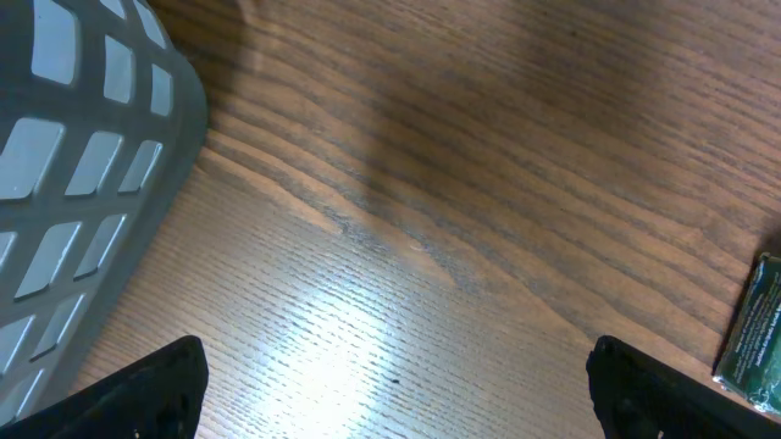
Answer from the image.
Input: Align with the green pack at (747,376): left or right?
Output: Right
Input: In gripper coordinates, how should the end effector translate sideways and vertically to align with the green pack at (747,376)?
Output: 6.1in right / 2.5in down
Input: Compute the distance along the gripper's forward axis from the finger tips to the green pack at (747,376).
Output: Around 2.1in
